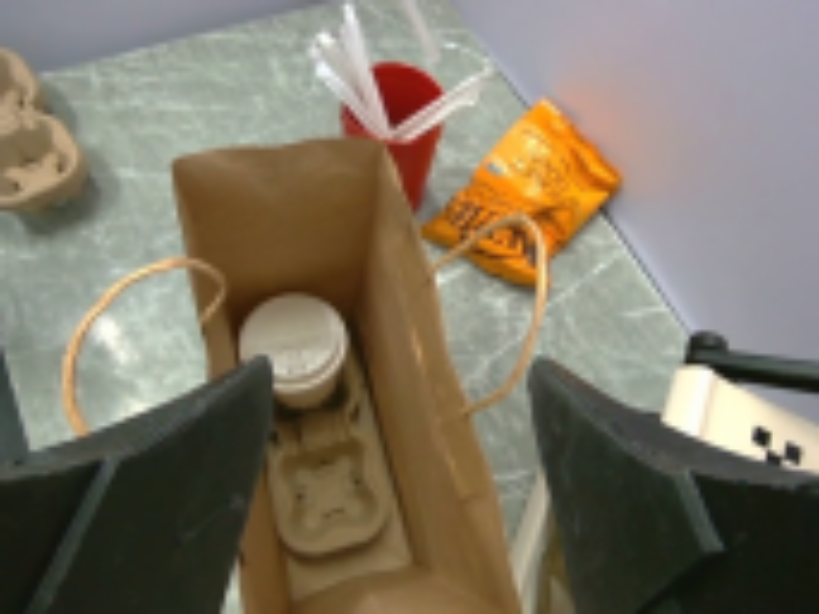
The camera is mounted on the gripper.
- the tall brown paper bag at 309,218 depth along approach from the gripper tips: 188 millimetres
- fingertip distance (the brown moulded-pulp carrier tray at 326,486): 400 millimetres
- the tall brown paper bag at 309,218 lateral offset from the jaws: left: 73 millimetres
